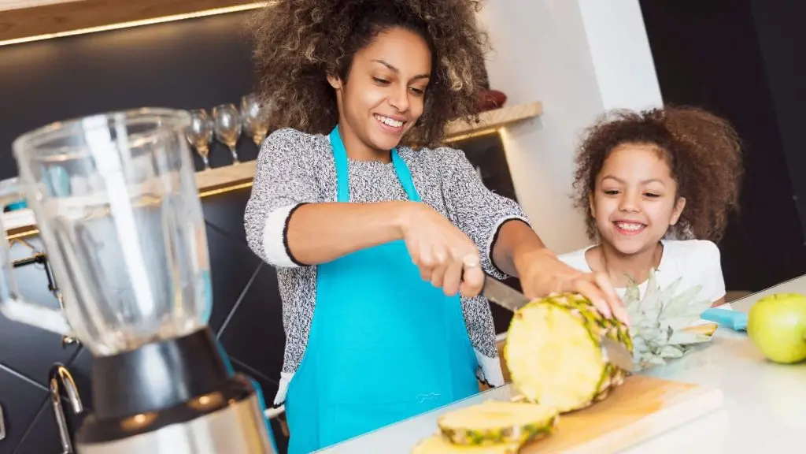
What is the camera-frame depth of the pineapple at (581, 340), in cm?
88.7
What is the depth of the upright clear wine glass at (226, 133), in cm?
222.1
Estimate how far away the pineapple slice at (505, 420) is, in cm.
76.8
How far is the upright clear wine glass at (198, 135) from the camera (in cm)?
218.9
